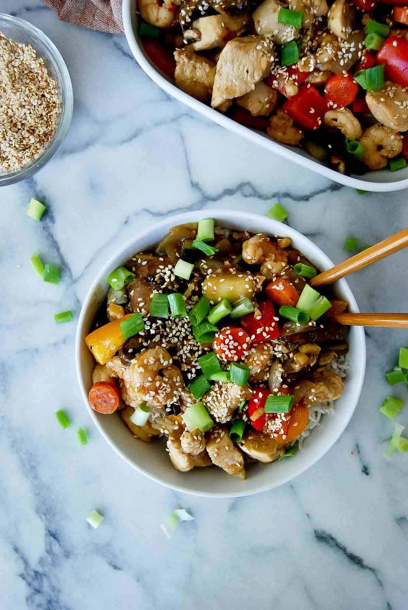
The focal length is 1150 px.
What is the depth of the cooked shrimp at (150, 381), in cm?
64.9
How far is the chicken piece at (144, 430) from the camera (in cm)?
68.3
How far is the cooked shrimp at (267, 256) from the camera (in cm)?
65.6
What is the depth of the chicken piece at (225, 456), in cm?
66.2
